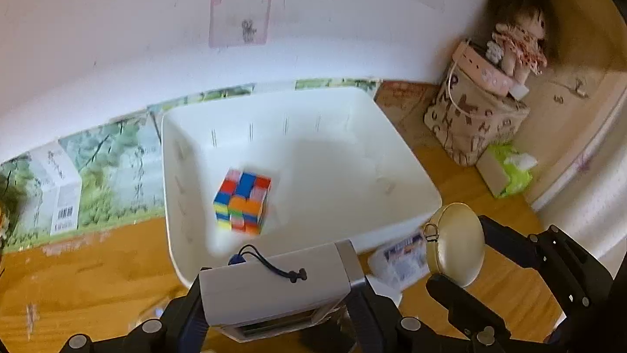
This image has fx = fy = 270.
In the real scene, the colour cube at x=240, y=200 and the white bin at x=344, y=174 are separated by 0.182 metres, point to point.
The colour cube appears at a camera distance of 0.300 metres.
The real-world width of the colour cube is close to 0.057 metres.
Out of the white bin and the round gold metal compact, the one further from the camera is the white bin.
